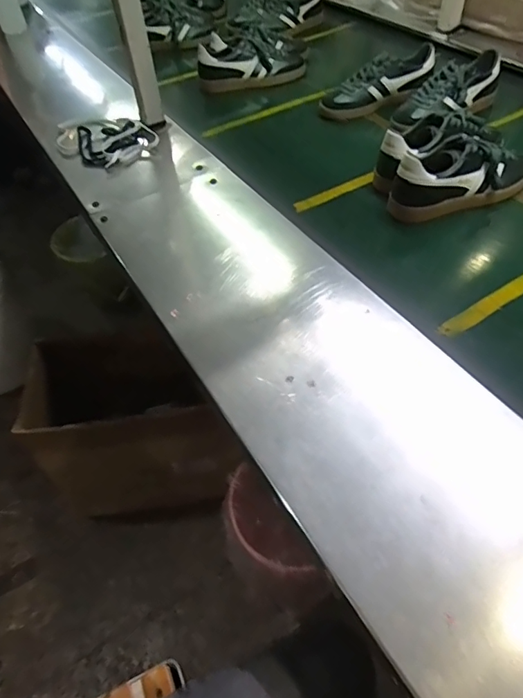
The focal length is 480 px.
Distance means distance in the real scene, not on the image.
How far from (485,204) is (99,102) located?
230.8 cm

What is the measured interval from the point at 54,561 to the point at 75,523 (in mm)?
89

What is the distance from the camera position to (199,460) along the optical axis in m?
1.038

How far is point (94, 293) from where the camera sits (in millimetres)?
1596

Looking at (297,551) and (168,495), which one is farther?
(168,495)

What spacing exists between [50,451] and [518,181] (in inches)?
40.34

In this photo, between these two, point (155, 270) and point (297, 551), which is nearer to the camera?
point (155, 270)

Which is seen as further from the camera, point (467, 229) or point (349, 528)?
point (467, 229)

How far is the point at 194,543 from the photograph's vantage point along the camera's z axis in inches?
43.61

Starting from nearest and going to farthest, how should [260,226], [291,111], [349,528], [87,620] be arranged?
[349,528] < [260,226] < [87,620] < [291,111]

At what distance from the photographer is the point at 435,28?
1.233 m

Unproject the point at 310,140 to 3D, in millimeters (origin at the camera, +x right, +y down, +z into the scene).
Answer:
(117, -492, 1135)

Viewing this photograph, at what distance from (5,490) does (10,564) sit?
217 millimetres

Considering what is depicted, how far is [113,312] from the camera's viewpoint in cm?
162.3

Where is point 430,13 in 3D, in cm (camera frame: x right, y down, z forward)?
(43.7, -86.6, 124.3)

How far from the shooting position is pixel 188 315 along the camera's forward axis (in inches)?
25.81

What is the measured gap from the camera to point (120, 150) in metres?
0.939

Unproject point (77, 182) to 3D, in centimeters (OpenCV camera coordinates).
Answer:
(-37.7, -34.2, 98.8)

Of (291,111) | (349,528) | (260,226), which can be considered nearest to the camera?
(349,528)

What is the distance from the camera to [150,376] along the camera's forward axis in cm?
135.6

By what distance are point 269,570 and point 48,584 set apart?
558mm

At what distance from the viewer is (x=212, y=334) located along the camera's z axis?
637 mm

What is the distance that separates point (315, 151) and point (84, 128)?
0.517 metres
